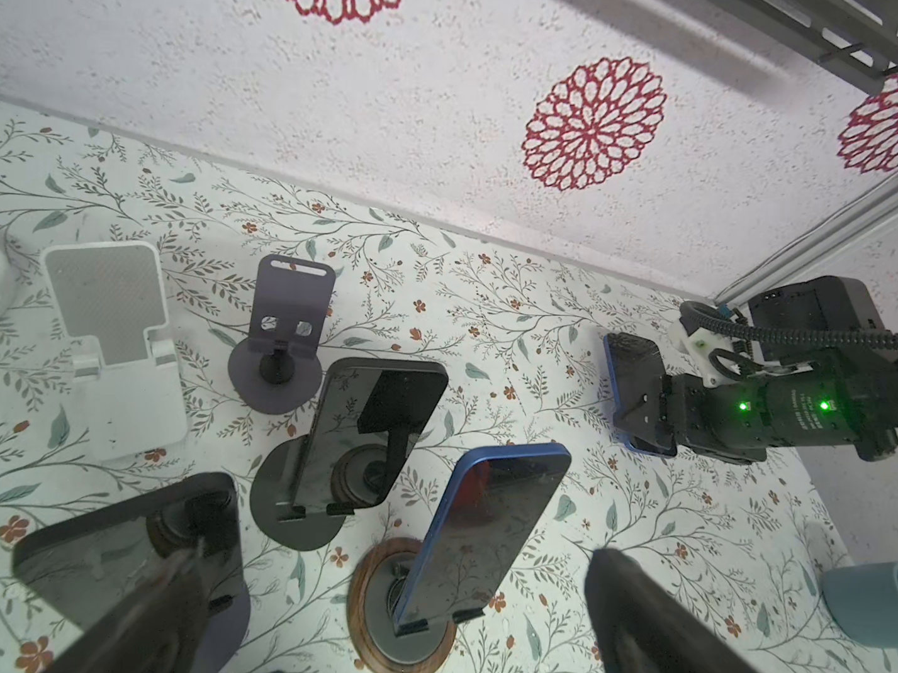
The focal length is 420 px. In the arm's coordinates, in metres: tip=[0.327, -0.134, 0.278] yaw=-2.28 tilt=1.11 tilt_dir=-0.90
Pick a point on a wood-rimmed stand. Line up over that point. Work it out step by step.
Wood-rimmed stand: at (376, 639)
Spot straight below the gripper: (277, 621)
Offset right in the image ≈ 0.070 m
Offset up in the image ≈ -0.011 m
Image right, in the arm's axes = (cos(yaw), sin(yaw)) = (cos(-2.28), sin(-2.28)) = (-0.651, -0.759)
Image up, in the arm's axes = (-sin(yaw), cos(yaw)) = (0.759, -0.651)
Move = offset right × image right + offset up × image up = 0.070 × (-0.651, -0.759) + (-0.011) × (0.759, -0.651) = (-0.054, -0.046) m
Target = tip + move = (0.327, -0.134) + (-0.054, -0.046) = (0.273, -0.180) m
Length of the move = √((-0.054)² + (-0.046)²) = 0.071 m
Lined up before the move (within 0.02 m)? 0.071 ≥ 0.02, so no
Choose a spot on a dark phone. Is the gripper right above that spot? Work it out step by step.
Dark phone: at (116, 548)
Spot straight below the gripper: (277, 621)
Offset right in the image ≈ -0.076 m
Offset up in the image ≈ 0.014 m
Image right, in the arm's axes = (cos(yaw), sin(yaw)) = (cos(-2.28), sin(-2.28)) = (-0.651, -0.759)
Image up, in the arm's axes = (-sin(yaw), cos(yaw)) = (0.759, -0.651)
Move = offset right × image right + offset up × image up = -0.076 × (-0.651, -0.759) + 0.014 × (0.759, -0.651) = (0.060, 0.049) m
Target = tip + move = (0.327, -0.134) + (0.060, 0.049) = (0.387, -0.085) m
Length of the move = √(0.060² + 0.049²) = 0.077 m
Lined up (within 0.02 m)? 0.077 ≥ 0.02, so no
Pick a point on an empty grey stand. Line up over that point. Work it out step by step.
Empty grey stand: at (292, 303)
Spot straight below the gripper: (277, 621)
Offset right in the image ≈ -0.030 m, ignoring height (the point only appears right of the landing spot because of the viewpoint)
Offset up in the image ≈ 0.195 m
Image right, in the arm's axes = (cos(yaw), sin(yaw)) = (cos(-2.28), sin(-2.28)) = (-0.651, -0.759)
Image up, in the arm's axes = (-sin(yaw), cos(yaw)) = (0.759, -0.651)
Move = offset right × image right + offset up × image up = -0.030 × (-0.651, -0.759) + 0.195 × (0.759, -0.651) = (0.168, -0.104) m
Target = tip + move = (0.327, -0.134) + (0.168, -0.104) = (0.495, -0.238) m
Length of the move = √(0.168² + (-0.104)²) = 0.198 m
Lined up before the move (within 0.02 m)? 0.198 ≥ 0.02, so no
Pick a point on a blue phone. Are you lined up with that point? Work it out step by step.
Blue phone: at (486, 527)
Spot straight below the gripper: (277, 621)
Offset right in the image ≈ 0.092 m
Offset up in the image ≈ 0.037 m
Image right, in the arm's axes = (cos(yaw), sin(yaw)) = (cos(-2.28), sin(-2.28)) = (-0.651, -0.759)
Image up, in the arm's axes = (-sin(yaw), cos(yaw)) = (0.759, -0.651)
Move = offset right × image right + offset up × image up = 0.092 × (-0.651, -0.759) + 0.037 × (0.759, -0.651) = (-0.032, -0.094) m
Target = tip + move = (0.327, -0.134) + (-0.032, -0.094) = (0.295, -0.228) m
Length of the move = √((-0.032)² + (-0.094)²) = 0.099 m
Lined up (within 0.02 m)? 0.099 ≥ 0.02, so no
